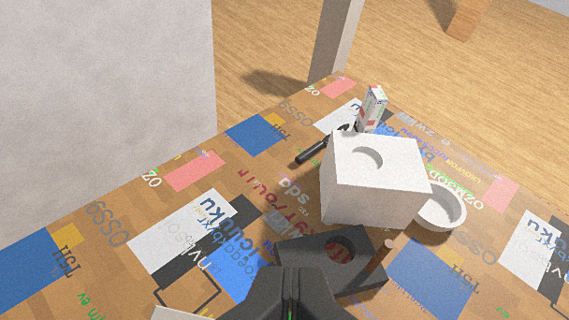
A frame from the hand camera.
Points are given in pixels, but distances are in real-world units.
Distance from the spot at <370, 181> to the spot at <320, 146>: 10.3 cm
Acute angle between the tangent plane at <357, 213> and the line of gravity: 0°
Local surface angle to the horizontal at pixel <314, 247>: 0°
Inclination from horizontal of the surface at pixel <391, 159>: 0°
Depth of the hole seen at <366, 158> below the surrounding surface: 0.5 cm
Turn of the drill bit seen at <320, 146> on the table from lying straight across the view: 45°
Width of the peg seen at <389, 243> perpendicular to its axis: 0.7 cm
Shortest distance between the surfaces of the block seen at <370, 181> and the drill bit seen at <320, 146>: 1.6 cm
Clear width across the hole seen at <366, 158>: 2.9 cm
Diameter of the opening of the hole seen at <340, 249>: 2.7 cm
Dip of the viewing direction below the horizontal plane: 48°
